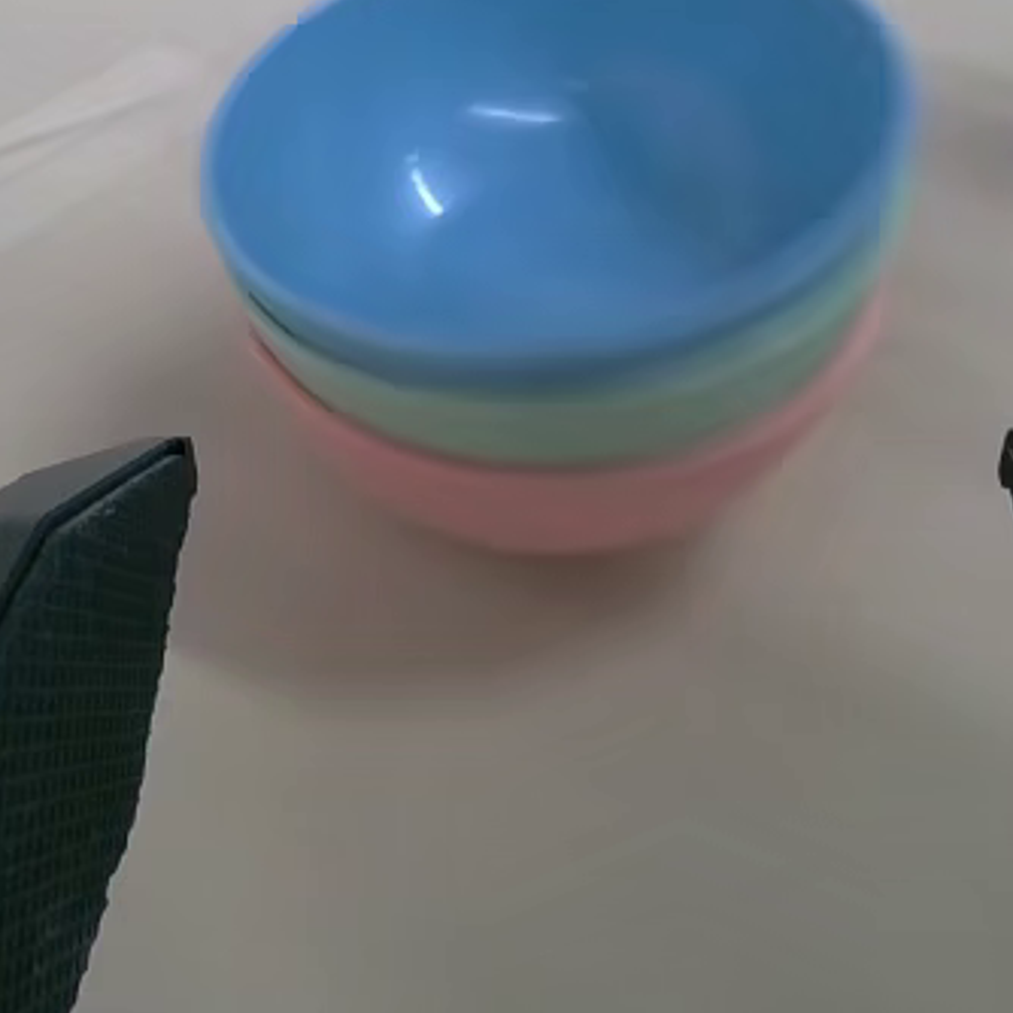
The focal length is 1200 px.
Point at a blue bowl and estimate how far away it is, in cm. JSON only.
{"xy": [541, 153], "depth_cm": 28.8}
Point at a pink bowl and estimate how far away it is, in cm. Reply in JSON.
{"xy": [541, 514], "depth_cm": 20.9}
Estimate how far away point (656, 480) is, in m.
0.203
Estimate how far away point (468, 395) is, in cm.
19.0
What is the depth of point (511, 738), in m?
0.217
